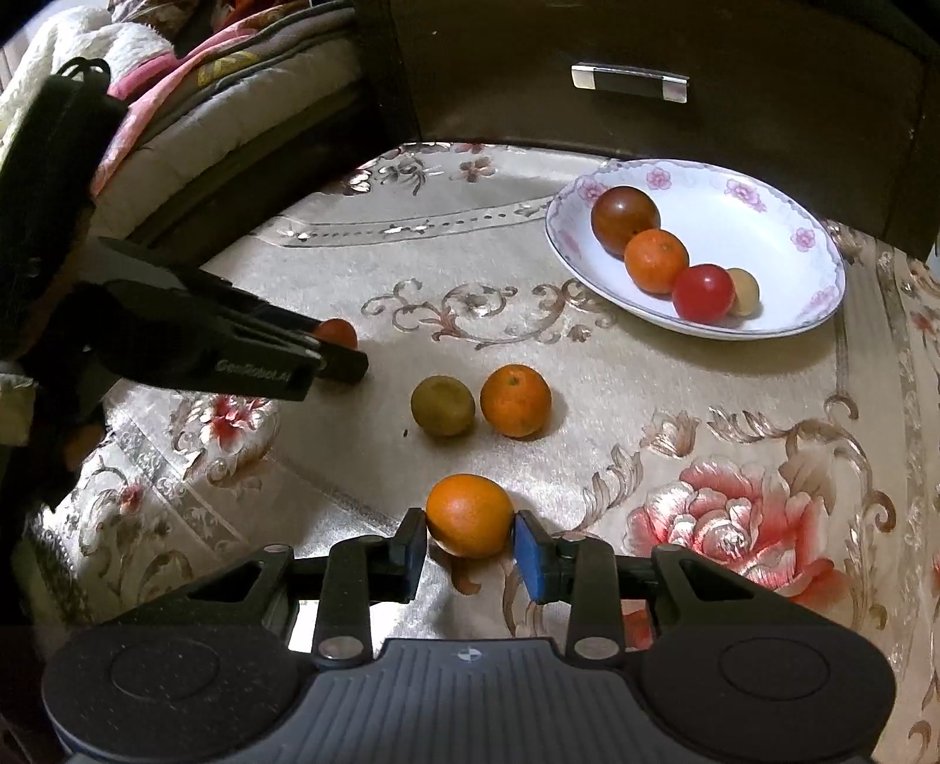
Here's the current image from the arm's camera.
1. Moving the beige floral cloth near (x=804, y=444) away from the photo's centre by pushing: which side is the pusher on, right or left? Format: JSON
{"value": "left"}
2. If the camera panned left, would the beige floral cloth near (x=804, y=444)'s distance from the centre of the view grow? Format: JSON
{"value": "yes"}
3. After a left-right flip of the image, is the yellowish fruit near (x=442, y=401) to the left or right of the dark red tomato near (x=703, y=292)? Format: JSON
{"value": "right"}
4. If the image were flipped only top to bottom, which side of the yellowish fruit near (x=442, y=401) would the dark red tomato near (x=703, y=292) be on, left or right? Format: JSON
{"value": "right"}
